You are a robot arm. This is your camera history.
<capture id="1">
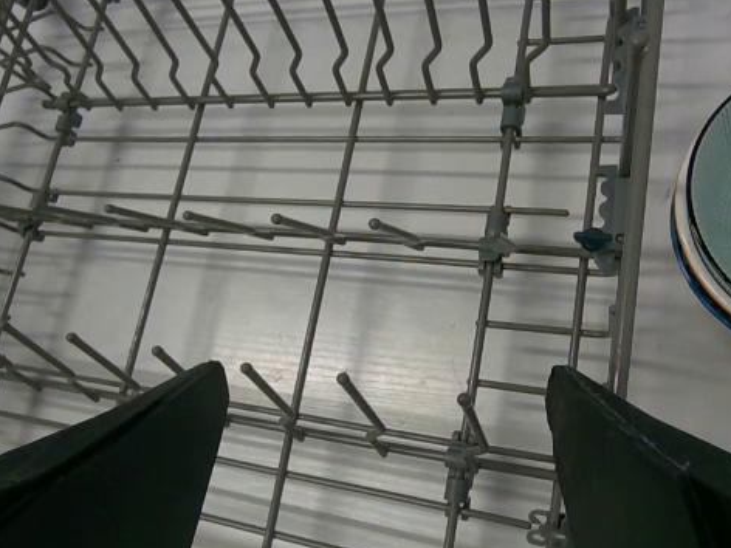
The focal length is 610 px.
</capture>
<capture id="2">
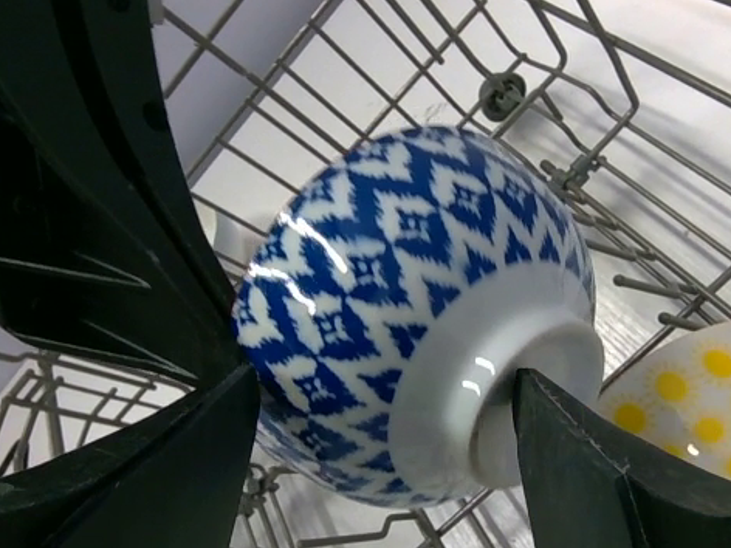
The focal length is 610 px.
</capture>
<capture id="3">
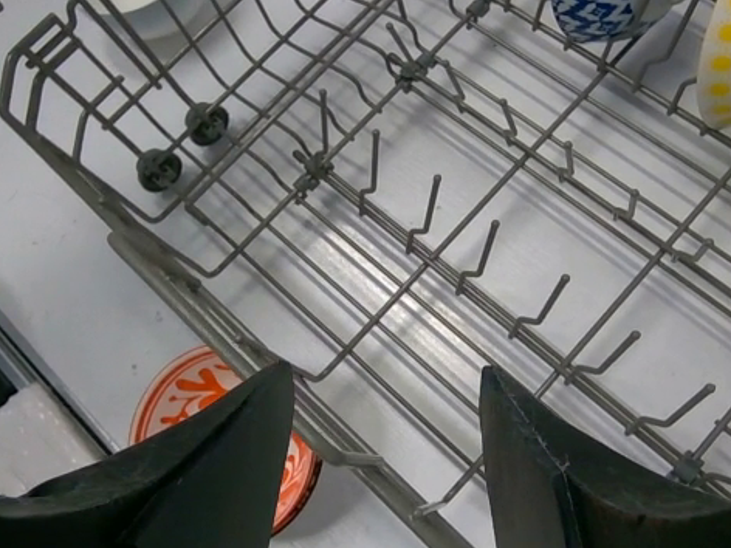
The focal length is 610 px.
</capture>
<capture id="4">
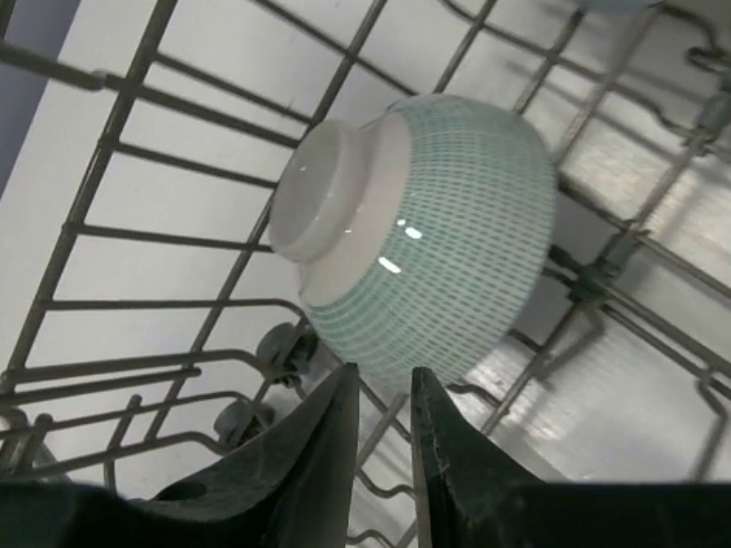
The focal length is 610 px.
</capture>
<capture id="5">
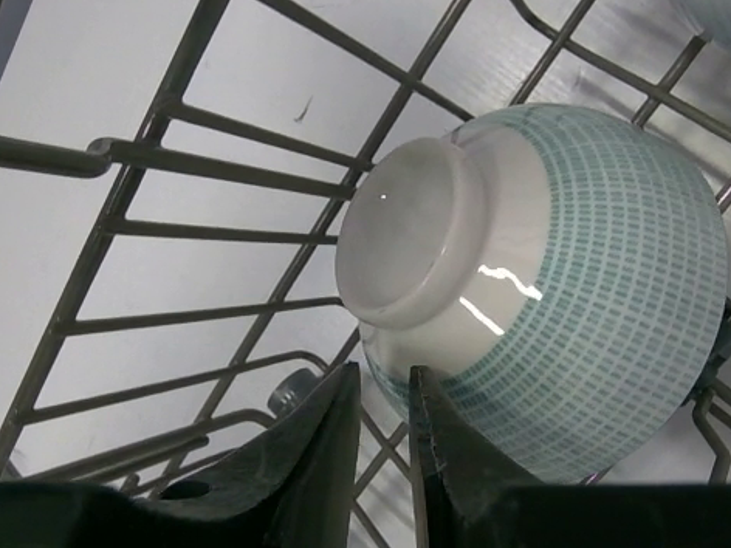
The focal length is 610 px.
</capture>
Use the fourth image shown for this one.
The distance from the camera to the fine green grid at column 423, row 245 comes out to 0.18 meters.
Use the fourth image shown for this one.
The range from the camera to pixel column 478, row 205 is 0.18 meters.
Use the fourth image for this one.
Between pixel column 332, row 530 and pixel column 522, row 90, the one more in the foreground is pixel column 332, row 530.
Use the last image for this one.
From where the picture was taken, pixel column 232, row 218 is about 0.32 meters away.
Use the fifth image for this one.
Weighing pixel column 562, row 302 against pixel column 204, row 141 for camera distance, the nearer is pixel column 562, row 302.
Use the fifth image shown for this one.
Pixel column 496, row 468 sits 0.08 meters from the camera.
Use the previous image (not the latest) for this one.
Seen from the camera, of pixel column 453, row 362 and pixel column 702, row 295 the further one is pixel column 702, row 295.
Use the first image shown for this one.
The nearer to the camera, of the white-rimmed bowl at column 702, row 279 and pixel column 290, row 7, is the white-rimmed bowl at column 702, row 279.
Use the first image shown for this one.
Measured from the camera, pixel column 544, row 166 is 0.33 meters away.
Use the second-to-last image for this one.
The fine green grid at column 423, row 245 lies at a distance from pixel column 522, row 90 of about 0.14 meters.
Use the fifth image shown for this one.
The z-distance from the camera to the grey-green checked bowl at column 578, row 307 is 0.13 meters.
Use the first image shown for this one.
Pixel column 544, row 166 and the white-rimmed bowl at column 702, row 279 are 0.12 meters apart.
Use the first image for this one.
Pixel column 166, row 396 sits 0.12 meters from the camera.
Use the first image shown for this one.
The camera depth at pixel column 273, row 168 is 0.39 meters.
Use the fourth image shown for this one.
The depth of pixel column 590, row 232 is 0.26 meters.
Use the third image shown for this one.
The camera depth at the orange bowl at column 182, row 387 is 0.38 meters.
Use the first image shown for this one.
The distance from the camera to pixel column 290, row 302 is 0.35 meters.
